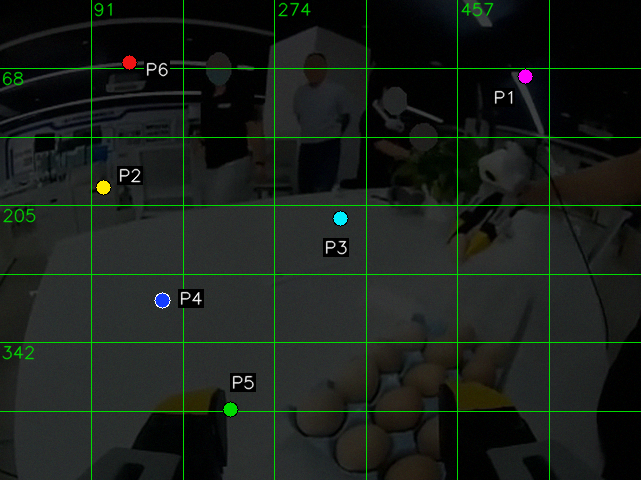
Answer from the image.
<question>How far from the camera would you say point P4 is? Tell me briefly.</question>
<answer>Point P4 is at a depth of 16.0 inches.</answer>
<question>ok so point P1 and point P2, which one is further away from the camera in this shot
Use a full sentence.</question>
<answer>Between point P1 and point P2, the more distant from the lens is point P1.</answer>
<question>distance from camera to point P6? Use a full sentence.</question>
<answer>The distance from the camera to point P6 is 125.5 inches.</answer>
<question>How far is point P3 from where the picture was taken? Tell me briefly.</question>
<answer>Point P3 is at a depth of 36.3 inches.</answer>
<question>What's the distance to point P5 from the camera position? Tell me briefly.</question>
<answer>Point P5 appears at a camera distance of 9.3 inches.</answer>
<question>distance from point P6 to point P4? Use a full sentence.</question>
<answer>The direct distance between point P6 and point P4 works out to 199.9 inches.</answer>
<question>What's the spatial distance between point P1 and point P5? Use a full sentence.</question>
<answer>The straight-line distance between point P1 and point P5 is 194.3 inches.</answer>
